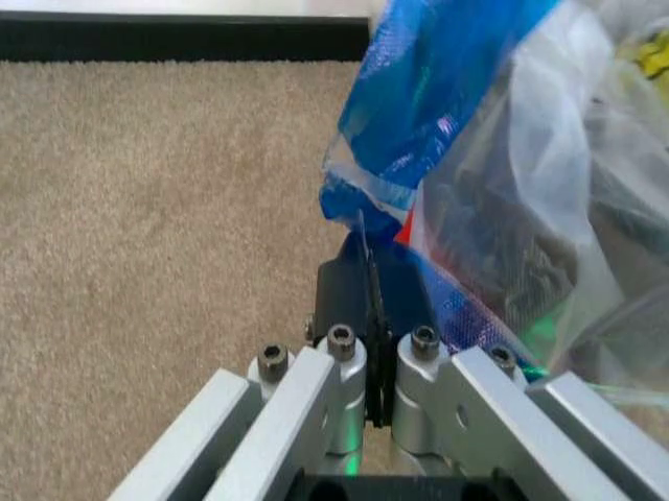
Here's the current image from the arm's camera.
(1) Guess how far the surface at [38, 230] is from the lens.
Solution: 0.355 m
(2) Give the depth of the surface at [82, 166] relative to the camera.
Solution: 0.390 m
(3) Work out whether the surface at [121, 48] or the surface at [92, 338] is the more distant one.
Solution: The surface at [121, 48]
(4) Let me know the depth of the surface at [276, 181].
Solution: 0.417 m
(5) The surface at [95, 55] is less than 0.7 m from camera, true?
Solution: Yep
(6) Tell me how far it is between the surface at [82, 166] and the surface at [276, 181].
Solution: 0.224 m
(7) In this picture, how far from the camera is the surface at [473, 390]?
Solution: 0.071 m
